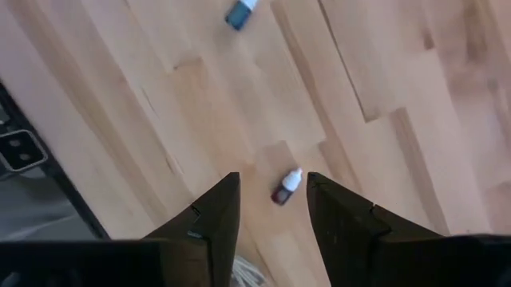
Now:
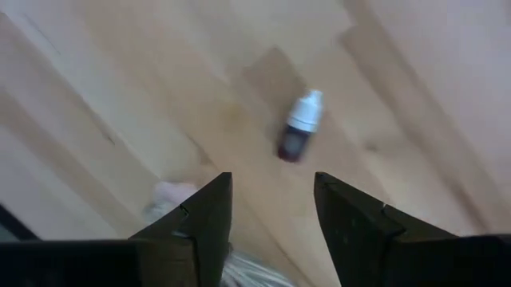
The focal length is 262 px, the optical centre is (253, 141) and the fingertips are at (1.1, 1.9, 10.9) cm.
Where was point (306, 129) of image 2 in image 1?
[291, 189]
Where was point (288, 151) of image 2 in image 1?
[279, 199]
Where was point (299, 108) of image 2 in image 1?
[290, 177]
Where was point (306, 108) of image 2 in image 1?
[294, 178]
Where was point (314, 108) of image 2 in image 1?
[298, 178]
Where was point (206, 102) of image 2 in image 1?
[238, 161]
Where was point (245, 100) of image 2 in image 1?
[260, 165]
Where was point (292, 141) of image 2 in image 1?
[283, 194]
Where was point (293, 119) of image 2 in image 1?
[285, 182]
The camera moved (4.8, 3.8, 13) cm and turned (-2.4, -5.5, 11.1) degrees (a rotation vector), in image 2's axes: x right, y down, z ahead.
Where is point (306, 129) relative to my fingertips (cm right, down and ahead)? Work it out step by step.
Same point in image 1: (291, 189)
Lens distortion: small
With the camera's turn undone = (291, 189) rotated by (2.4, 5.5, -11.1) degrees = (324, 168)
Disparity in y = 168 - 129 = 39 px
Pixels from centre = 168 - 141 = 27 px
Depth = (focal length * move down - pixels from centre * move ahead) / disparity = (262 * 3.8 - 27 * 13) / 39 = (995.6 - 351) / 39 = 644.6 / 39 = 16.5 cm
Right of the camera = (x - centre x) * depth / focal length = (306 - 253) * 16.5 / 262 = 3.3 cm
Down from the camera = (y - centre y) * depth / focal length = (129 - 141) * 16.5 / 262 = -0.8 cm
Offset = (right, down, depth) - fingertips = (3.3, -0.8, 16.5) - (1.1, 1.9, 10.9) = (2.2, -2.7, 5.6) cm
Between the fingers? no
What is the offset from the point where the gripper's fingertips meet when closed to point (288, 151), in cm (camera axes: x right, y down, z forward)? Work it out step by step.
Same point in image 1: (279, 199)
Lens distortion: small
With the camera's turn undone = (279, 199) rotated by (2.4, 5.5, -11.1) degrees = (314, 180)
Disparity in y = 180 - 151 = 29 px
Pixels from centre = 180 - 141 = 39 px
Depth = (focal length * move down - pixels from centre * move ahead) / disparity = (262 * 3.8 - 39 * 13) / 29 = (995.6 - 507) / 29 = 488.6 / 29 = 16.8 cm
Right of the camera = (x - centre x) * depth / focal length = (288 - 253) * 16.8 / 262 = 2.2 cm
Down from the camera = (y - centre y) * depth / focal length = (151 - 141) * 16.8 / 262 = 0.6 cm
Offset = (right, down, depth) - fingertips = (2.2, 0.6, 16.8) - (1.1, 1.9, 10.9) = (1.1, -1.3, 5.9) cm
Between the fingers? no
